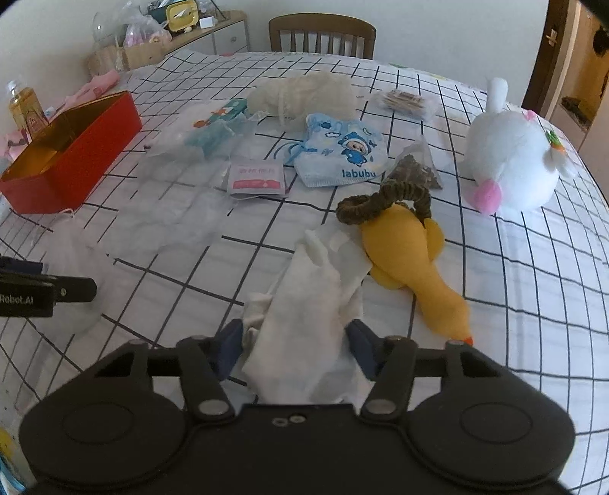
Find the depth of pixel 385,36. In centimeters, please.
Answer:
84.9 cm
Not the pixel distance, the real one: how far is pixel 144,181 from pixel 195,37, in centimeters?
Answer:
78.0 cm
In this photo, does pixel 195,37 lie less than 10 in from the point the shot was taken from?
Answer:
nope
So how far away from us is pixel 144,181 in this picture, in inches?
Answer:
10.2 in
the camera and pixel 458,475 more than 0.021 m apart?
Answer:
yep
